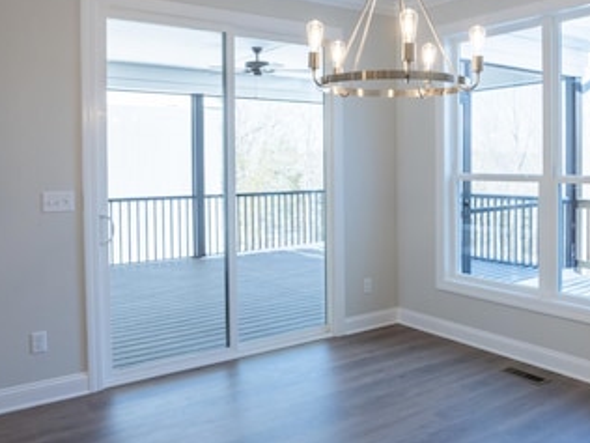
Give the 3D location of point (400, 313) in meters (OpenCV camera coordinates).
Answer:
(0.95, 0.80, 5.17)

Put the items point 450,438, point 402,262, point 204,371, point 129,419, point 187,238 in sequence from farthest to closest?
point 187,238, point 402,262, point 204,371, point 129,419, point 450,438

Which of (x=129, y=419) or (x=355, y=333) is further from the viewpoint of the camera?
(x=355, y=333)

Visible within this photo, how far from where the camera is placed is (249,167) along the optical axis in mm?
4548

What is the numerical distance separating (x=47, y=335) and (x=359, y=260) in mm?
2302

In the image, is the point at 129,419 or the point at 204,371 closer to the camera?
the point at 129,419

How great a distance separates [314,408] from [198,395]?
30.5 inches

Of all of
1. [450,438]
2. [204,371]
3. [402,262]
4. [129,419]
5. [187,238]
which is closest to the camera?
[450,438]

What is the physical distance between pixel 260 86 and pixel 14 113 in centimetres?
163

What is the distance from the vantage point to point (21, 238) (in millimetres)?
3802

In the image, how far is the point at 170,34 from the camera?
4204mm

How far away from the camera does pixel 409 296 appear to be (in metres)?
5.07

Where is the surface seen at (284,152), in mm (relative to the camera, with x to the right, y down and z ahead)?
(-60, -554, 4694)

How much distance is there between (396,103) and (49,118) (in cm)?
267

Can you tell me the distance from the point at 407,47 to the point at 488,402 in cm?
225

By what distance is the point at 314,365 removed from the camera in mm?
4234

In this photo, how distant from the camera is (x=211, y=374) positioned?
4.22m

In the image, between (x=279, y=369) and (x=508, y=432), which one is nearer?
(x=508, y=432)

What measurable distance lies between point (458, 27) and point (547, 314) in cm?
226

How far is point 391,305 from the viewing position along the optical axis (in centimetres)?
518

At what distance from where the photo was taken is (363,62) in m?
4.85

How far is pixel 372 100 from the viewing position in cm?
487

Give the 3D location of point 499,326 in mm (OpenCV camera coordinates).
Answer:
(1518, 775, 4221)
